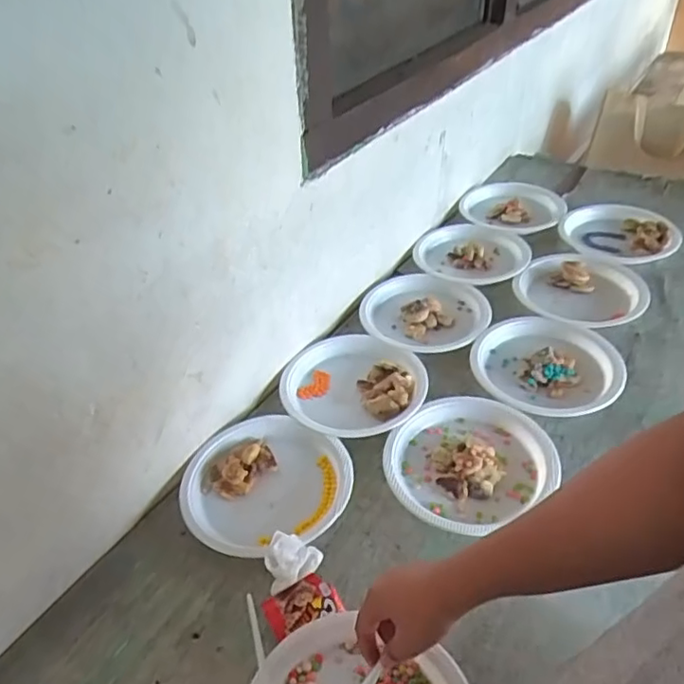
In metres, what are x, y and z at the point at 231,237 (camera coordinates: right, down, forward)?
(-0.126, -0.119, 0.673)

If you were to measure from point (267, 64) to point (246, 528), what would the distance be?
20.59 inches

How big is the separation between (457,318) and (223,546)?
1.710 ft

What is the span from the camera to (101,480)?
642 millimetres

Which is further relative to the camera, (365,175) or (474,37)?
(474,37)

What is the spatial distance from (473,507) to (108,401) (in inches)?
16.75

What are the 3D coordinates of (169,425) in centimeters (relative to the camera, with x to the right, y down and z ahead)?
(-20.4, 9.9, 69.8)

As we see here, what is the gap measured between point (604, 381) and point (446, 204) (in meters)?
0.530

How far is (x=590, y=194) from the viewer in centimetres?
125.7

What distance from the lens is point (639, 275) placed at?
1.019 metres

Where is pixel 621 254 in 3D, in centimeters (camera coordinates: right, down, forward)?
(50.4, -15.8, 106.4)

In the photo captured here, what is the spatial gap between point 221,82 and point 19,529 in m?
0.475

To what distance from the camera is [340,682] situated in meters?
0.559

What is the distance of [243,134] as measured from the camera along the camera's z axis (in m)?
0.635

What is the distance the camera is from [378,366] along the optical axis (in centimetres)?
87.3

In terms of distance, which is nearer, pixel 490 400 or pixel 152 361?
pixel 152 361

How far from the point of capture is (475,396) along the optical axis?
80.2cm

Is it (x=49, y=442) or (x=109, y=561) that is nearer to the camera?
(x=49, y=442)

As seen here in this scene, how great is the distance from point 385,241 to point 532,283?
0.860 feet

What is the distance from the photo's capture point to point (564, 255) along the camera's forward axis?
1.053 meters

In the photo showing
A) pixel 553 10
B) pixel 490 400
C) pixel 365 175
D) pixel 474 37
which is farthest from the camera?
pixel 553 10

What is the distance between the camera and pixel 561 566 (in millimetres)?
420

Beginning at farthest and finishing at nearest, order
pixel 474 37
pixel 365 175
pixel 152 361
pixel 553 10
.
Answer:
1. pixel 553 10
2. pixel 474 37
3. pixel 365 175
4. pixel 152 361
